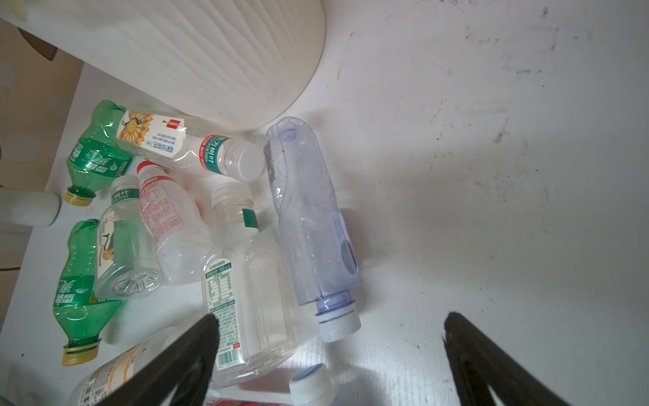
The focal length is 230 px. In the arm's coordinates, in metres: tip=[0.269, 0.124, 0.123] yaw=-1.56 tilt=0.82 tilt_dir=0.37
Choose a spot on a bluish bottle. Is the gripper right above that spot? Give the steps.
Bluish bottle: pixel (308, 217)
Going straight down, the gripper lands at: (377, 296)
Offset right in the picture: about -0.044 m
Offset up in the picture: about 0.059 m
Picture right, in the arm's axes = (cos(yaw), sin(yaw)) = (cos(-1.56), sin(-1.56)) = (0.011, -1.000)
Picture up, in the arm's axes = (-sin(yaw), cos(yaw)) = (1.000, 0.011)
Move = offset right * picture right + offset up * picture up = -0.044 * (0.011, -1.000) + 0.059 * (1.000, 0.011) = (0.059, 0.045) m
Goal = tip + move = (0.269, 0.124) + (0.059, 0.045) = (0.328, 0.169) m
Distance to move = sqrt(0.059^2 + 0.045^2) = 0.074 m
Lined up (within 0.02 m)? 0.074 >= 0.02, so no
